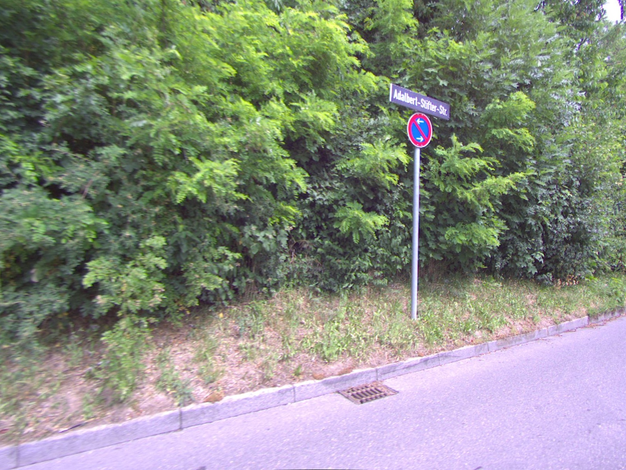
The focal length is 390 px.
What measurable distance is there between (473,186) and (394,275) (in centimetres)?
169

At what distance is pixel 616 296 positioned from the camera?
26.0 feet

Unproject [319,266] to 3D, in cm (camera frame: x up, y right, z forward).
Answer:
(-40, 9, 509)

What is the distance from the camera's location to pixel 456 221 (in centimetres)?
590

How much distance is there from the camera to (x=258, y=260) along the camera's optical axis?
4.64 meters

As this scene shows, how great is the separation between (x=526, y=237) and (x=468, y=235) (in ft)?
7.10

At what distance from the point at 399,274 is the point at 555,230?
3383mm

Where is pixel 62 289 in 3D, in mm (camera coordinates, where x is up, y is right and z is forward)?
(-422, -2038, 3179)

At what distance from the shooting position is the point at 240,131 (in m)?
3.89

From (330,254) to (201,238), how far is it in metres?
1.88

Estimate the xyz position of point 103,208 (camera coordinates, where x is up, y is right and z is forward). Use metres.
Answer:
(0.22, -1.86, 3.47)

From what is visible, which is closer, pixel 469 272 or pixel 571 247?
pixel 469 272

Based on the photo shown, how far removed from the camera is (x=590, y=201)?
24.0ft

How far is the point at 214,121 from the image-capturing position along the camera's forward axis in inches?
139

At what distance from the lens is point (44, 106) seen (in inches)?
124

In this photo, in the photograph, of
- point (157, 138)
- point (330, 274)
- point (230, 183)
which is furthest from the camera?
point (330, 274)

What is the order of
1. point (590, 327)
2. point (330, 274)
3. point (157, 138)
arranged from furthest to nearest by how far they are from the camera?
1. point (590, 327)
2. point (330, 274)
3. point (157, 138)

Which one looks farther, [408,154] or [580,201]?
[580,201]

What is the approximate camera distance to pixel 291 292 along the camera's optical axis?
480cm

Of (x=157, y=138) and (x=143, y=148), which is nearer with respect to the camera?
(x=157, y=138)

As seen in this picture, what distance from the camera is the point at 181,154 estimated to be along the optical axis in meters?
3.74

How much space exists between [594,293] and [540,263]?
1.39m

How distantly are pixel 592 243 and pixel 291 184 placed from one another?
7011 millimetres
